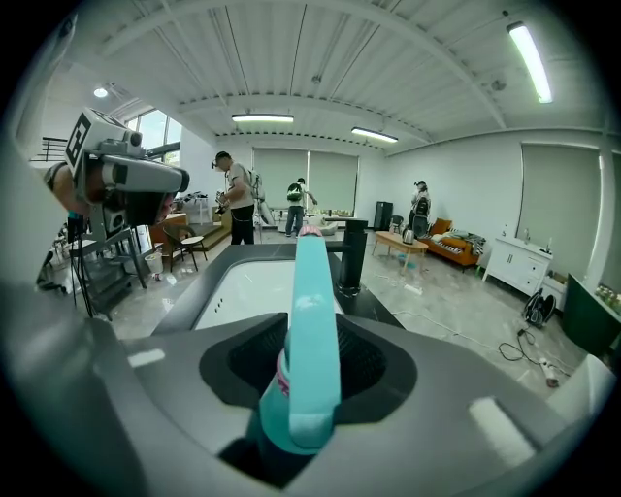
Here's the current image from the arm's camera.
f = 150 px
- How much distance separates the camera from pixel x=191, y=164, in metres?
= 3.025
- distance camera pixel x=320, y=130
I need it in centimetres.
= 349.6
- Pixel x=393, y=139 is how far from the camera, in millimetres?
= 2713
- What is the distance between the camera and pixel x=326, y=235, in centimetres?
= 416.0
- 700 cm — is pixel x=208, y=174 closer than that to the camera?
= Yes.
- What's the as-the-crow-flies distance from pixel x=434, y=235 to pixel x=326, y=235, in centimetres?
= 267.8
